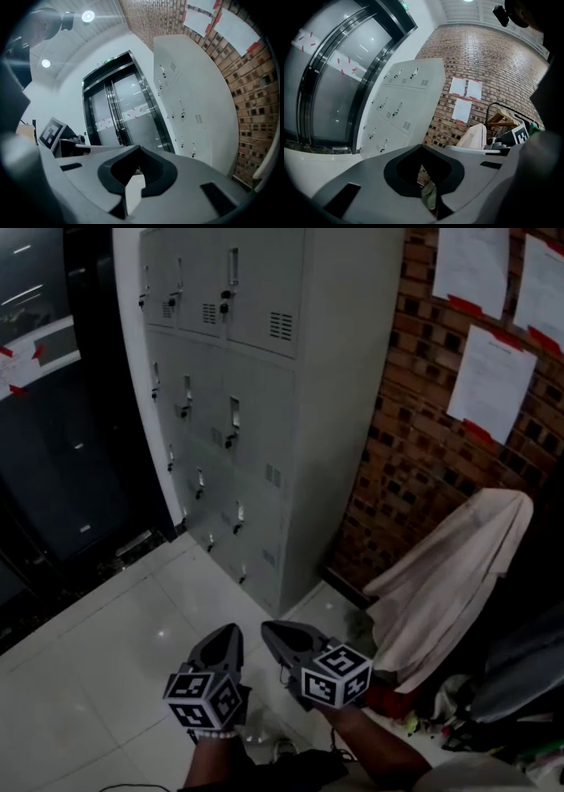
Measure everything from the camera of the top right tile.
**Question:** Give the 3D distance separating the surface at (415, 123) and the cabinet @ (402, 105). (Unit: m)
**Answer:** About 0.247 m

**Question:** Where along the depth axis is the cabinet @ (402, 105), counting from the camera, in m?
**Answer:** About 0.667 m

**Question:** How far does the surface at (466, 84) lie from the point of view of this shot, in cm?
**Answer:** About 85.5 cm

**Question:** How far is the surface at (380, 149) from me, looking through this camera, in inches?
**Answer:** About 25.7 in

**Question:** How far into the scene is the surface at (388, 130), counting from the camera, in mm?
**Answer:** About 662 mm

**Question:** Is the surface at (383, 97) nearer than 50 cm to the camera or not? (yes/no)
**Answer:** No

